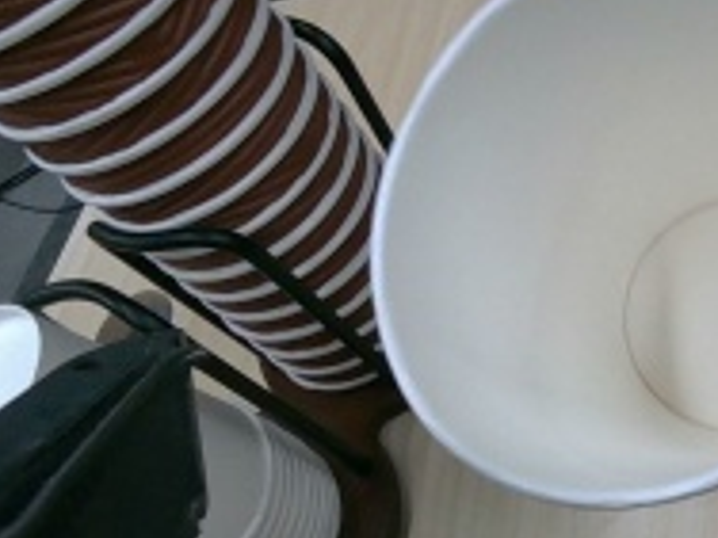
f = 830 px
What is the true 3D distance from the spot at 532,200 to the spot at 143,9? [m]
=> 0.124 m.
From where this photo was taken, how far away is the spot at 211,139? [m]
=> 0.255 m.
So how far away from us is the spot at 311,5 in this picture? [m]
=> 0.551 m.
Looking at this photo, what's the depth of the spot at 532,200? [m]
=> 0.158 m.
